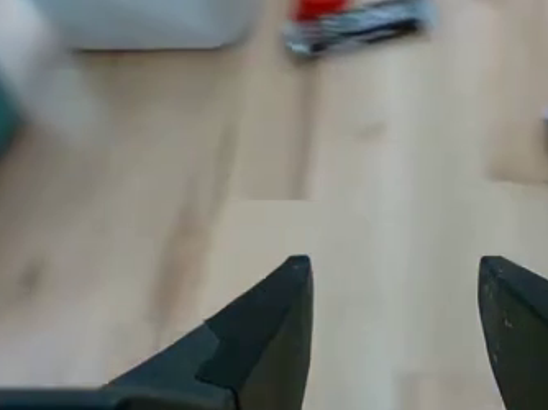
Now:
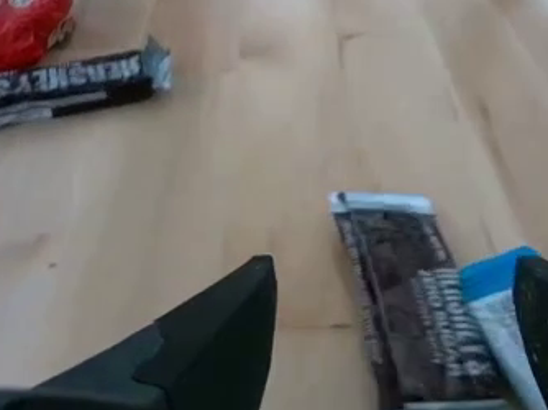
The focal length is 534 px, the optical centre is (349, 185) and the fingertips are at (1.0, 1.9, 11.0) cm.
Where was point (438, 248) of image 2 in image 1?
out of view
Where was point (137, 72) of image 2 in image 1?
[411, 16]
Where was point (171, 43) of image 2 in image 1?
out of view
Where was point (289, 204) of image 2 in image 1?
[517, 109]
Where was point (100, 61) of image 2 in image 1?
[383, 4]
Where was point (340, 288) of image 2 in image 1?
out of view
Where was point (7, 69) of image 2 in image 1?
[327, 11]
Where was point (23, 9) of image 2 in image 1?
out of view
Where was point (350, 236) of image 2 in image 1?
out of view
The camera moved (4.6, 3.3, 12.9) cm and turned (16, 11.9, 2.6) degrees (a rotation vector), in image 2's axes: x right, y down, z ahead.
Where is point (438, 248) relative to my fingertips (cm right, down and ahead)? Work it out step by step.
Match in image 1: out of view, so can't triangulate
Estimated depth ≈ 14.5 cm
Right of the camera = (x - centre x) × depth / focal length = (438 - 349) × 14.5 / 534 = 2.4 cm
Down from the camera = (y - centre y) × depth / focal length = (248 - 185) × 14.5 / 534 = 1.7 cm
From the fingertips = (right, down, depth) - fingertips = (2.4, 1.7, 14.5) - (1.0, 1.9, 11.0) = (1.4, -0.2, 3.5) cm
Between the fingers? no
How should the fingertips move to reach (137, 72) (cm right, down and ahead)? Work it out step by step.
Match in image 1: (411, 16)
Lens distortion: small
Corrected for the turn = (411, 16) rotated by (-16, -11.9, -2.6) degrees = (295, 171)
Parallax in x = 295 - 137 = 158 px
Pixels from centre = 295 - 349 = -54 px
Depth = (focal length × move right - pixels from centre × move ahead) / parallax = (534 × 4.6 - (-54) × 12.9) / 158 = (2456.4 - (-696.6)) / 158 = 3153 / 158 = 20.0 cm
Right of the camera = (x - centre x) × depth / focal length = (137 - 349) × 20.0 / 534 = -7.9 cm
Down from the camera = (y - centre y) × depth / focal length = (72 - 185) × 20.0 / 534 = -4.2 cm
From the fingertips = (right, down, depth) - fingertips = (-7.9, -4.2, 20.0) - (1.0, 1.9, 11.0) = (-8.9, -6.1, 9.0) cm
Between the fingers? no
